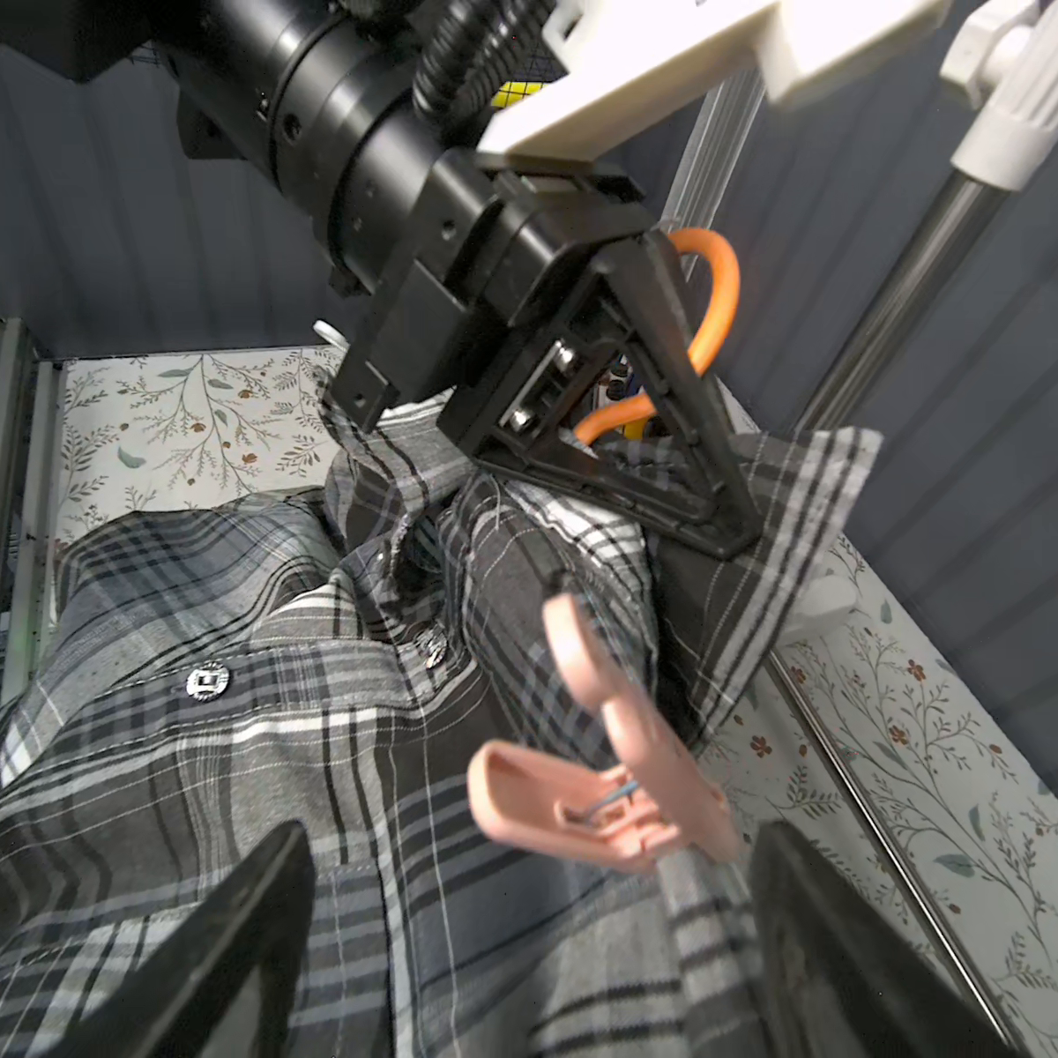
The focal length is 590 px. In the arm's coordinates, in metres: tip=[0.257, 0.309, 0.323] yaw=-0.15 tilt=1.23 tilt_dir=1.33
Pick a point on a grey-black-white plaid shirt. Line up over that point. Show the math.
Grey-black-white plaid shirt: at (14, 875)
Spot straight below the gripper: (404, 1041)
Error right in the image ~ -0.129 m
Error up in the image ~ 0.019 m
Image right, in the arm's axes = (cos(yaw), sin(yaw)) = (cos(-0.15), sin(-0.15)) = (0.989, -0.149)
Image up, in the arm's axes = (-sin(yaw), cos(yaw)) = (0.149, 0.989)
Move = error right * image right + error up * image up = -0.129 * (0.989, -0.149) + 0.019 * (0.149, 0.989) = (-0.125, 0.038) m
Target = tip + move = (0.257, 0.309) + (-0.125, 0.038) = (0.132, 0.347) m
Distance to move = sqrt((-0.125)**2 + 0.038**2) = 0.131 m
Already lined up (within 0.02 m)? 0.131 >= 0.02, so no
